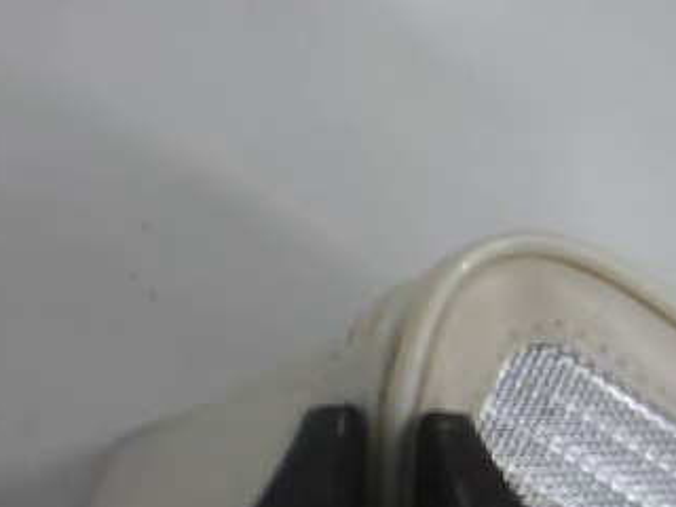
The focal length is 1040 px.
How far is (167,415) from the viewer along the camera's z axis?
0.245 m

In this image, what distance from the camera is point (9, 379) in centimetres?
23.4

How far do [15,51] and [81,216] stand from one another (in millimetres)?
43

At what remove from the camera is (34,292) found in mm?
240

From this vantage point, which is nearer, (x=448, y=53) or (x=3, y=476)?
(x=3, y=476)

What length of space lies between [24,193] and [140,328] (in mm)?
41

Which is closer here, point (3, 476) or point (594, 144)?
point (3, 476)

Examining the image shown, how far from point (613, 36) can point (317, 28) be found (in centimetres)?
10.1

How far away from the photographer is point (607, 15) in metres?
0.325

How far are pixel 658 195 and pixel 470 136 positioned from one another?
0.216ft

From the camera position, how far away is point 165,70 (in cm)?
26.4

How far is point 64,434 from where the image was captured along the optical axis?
0.235 m

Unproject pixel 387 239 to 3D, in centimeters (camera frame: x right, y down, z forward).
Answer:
(1.3, -0.4, 27.7)

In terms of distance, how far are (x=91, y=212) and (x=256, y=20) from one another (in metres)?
0.071

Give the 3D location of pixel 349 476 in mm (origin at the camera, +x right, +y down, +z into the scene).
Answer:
(1, 21, 101)

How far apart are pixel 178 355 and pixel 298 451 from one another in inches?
5.83

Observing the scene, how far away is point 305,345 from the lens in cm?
26.2

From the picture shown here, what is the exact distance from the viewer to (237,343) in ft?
0.837

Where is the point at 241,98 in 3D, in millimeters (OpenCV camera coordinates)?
(-25, -41, 270)

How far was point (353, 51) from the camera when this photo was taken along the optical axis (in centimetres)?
28.7
